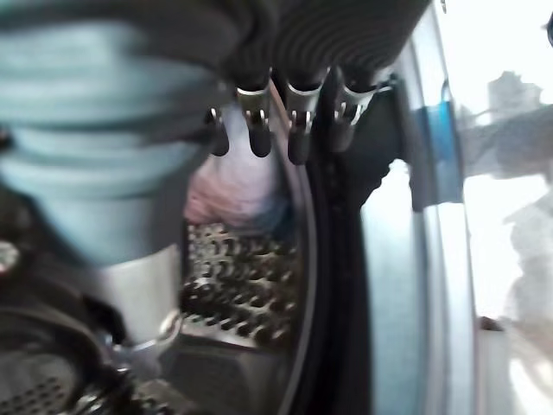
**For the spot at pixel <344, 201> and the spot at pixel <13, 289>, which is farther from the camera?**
the spot at pixel <13, 289>

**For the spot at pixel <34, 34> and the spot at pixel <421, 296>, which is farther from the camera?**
the spot at pixel <421, 296>

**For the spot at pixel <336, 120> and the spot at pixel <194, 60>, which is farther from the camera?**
the spot at pixel <336, 120>

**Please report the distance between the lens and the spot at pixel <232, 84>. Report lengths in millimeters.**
82 mm

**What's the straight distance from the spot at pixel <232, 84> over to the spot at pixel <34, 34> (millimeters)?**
47 mm

